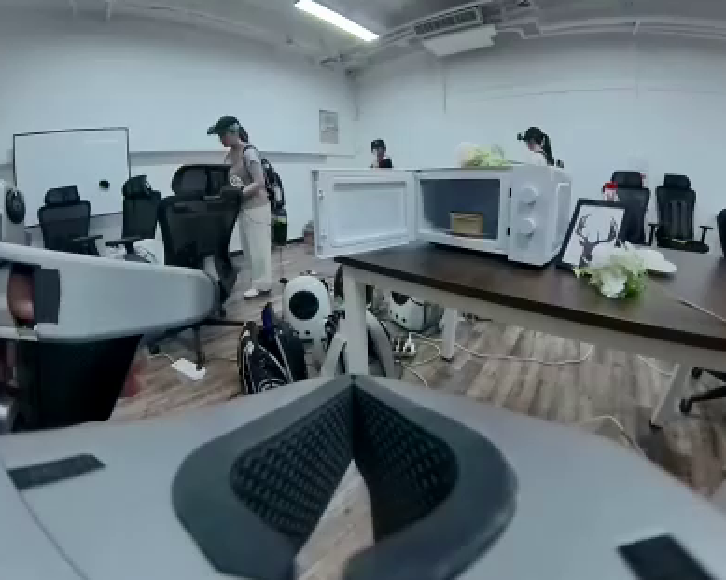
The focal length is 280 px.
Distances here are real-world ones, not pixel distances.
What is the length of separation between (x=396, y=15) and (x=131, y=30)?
11.270ft

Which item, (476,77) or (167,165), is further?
(476,77)

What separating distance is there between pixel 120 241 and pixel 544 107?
4572mm

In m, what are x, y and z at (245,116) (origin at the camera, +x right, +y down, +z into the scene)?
(-1.589, -2.263, 3.142)

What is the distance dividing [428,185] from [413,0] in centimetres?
369.7

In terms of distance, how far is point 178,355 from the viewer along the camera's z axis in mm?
1658

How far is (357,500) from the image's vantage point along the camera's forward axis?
0.941 m

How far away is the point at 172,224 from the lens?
1.216 meters

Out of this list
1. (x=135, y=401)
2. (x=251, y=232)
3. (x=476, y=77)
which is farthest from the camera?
(x=476, y=77)

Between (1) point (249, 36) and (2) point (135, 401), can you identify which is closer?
(2) point (135, 401)

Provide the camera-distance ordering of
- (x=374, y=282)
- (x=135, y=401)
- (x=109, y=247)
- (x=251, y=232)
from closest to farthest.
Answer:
1. (x=374, y=282)
2. (x=135, y=401)
3. (x=109, y=247)
4. (x=251, y=232)

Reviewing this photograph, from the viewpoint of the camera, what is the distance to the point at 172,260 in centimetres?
130.2

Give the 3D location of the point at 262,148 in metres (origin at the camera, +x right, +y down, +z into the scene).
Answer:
(-1.412, -1.929, 3.456)

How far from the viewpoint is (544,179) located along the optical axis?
556 millimetres

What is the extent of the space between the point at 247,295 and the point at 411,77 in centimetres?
413.5

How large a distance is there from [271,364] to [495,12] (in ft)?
14.112

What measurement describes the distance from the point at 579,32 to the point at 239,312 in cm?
473.9

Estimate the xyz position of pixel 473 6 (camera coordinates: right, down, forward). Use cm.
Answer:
(130.3, -319.5, 213.6)

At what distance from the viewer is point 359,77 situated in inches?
170.29

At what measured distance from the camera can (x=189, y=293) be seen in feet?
0.368

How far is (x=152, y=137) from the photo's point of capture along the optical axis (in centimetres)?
242.7

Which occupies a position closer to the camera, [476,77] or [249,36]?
[249,36]

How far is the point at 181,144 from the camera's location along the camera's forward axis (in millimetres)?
2701
